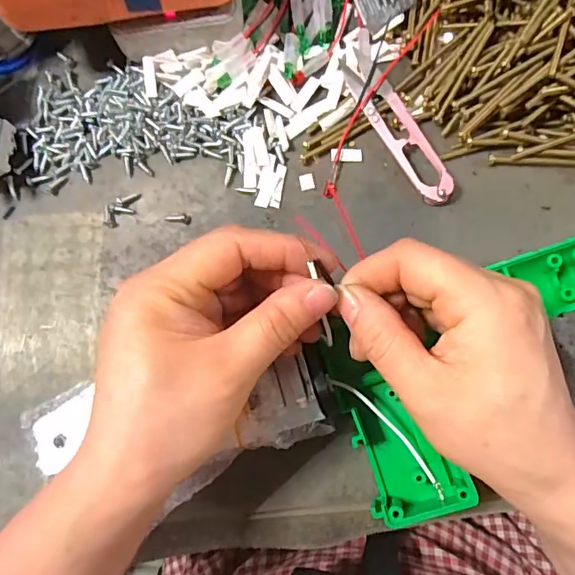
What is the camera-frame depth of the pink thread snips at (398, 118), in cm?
27.3
